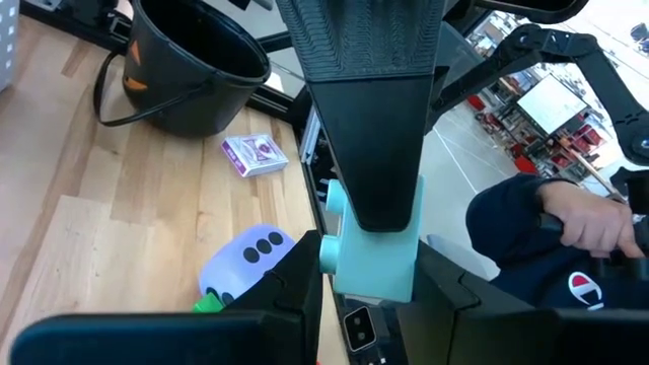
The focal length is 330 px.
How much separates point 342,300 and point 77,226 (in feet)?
1.04

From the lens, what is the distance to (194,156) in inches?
17.95

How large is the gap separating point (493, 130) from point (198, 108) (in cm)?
535.4

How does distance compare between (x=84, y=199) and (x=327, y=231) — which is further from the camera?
(x=327, y=231)

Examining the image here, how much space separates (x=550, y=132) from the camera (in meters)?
4.43

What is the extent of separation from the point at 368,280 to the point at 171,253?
12.66 inches

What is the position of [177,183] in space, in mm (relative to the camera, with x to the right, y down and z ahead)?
(-188, -3, 411)

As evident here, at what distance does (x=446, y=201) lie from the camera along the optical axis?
302.9 cm

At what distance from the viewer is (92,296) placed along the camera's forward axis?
28.0cm

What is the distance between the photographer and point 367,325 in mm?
386

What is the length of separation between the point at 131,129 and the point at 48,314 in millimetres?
242

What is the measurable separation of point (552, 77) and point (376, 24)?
5.47m

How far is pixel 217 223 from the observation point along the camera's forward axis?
1.340 ft

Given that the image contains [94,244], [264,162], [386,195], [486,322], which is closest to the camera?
[486,322]

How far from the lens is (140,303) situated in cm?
29.9

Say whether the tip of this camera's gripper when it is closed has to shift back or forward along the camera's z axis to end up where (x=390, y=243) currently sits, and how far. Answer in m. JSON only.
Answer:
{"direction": "back", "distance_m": 0.027}

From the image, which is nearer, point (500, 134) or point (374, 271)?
point (374, 271)

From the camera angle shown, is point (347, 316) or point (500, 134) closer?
point (347, 316)

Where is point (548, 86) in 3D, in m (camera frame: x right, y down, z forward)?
(2.995, -1.340, 4.409)

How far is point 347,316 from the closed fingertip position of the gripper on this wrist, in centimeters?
33.4

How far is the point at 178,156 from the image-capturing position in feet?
1.44

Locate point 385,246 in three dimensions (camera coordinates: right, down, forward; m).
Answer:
(0.015, 0.015, 0.082)

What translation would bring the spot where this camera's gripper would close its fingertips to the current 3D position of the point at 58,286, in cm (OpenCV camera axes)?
(-23.4, 6.5, 16.1)

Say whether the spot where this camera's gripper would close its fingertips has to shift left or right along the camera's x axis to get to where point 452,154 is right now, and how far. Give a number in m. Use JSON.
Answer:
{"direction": "right", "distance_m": 1.534}

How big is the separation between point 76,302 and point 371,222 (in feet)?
1.00

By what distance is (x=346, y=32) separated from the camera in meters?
0.07

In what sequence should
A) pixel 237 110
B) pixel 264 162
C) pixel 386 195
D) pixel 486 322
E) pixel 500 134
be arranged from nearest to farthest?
1. pixel 486 322
2. pixel 386 195
3. pixel 237 110
4. pixel 264 162
5. pixel 500 134
